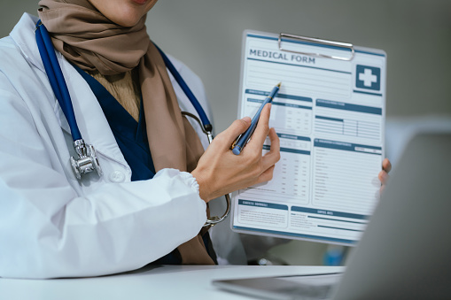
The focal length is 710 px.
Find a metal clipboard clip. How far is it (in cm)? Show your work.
Location: (320, 42)
Edge pixels: (278, 39), (354, 52)
Size in pixels = sqrt((354 - 278)**2 + (52 - 39)**2) = 77 px
Physical size ~ 12.8 cm
Depth = focal length * physical size / size in pixels = 710 * 12.8 / 77 = 118.0 cm
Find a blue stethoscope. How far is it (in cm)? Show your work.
Location: (67, 109)
Edge pixels: (39, 52), (229, 196)
Size in pixels = sqrt((229 - 39)**2 + (196 - 52)**2) = 238 px
Physical size ~ 33.8 cm
Depth = focal length * physical size / size in pixels = 710 * 33.8 / 238 = 100.8 cm
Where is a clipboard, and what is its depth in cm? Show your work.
Location: (314, 136)
Edge pixels: (314, 241), (315, 39)
Size in pixels = sqrt((315 - 314)**2 + (241 - 39)**2) = 202 px
Physical size ~ 31.9 cm
Depth = focal length * physical size / size in pixels = 710 * 31.9 / 202 = 112.1 cm
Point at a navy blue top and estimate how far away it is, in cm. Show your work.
Location: (132, 146)
Edge pixels: (73, 65), (213, 259)
Size in pixels = sqrt((213 - 73)**2 + (259 - 65)**2) = 239 px
Physical size ~ 36.9 cm
Depth = focal length * physical size / size in pixels = 710 * 36.9 / 239 = 109.6 cm
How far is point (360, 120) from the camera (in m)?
1.137
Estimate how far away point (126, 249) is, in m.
0.871
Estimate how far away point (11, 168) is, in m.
0.855
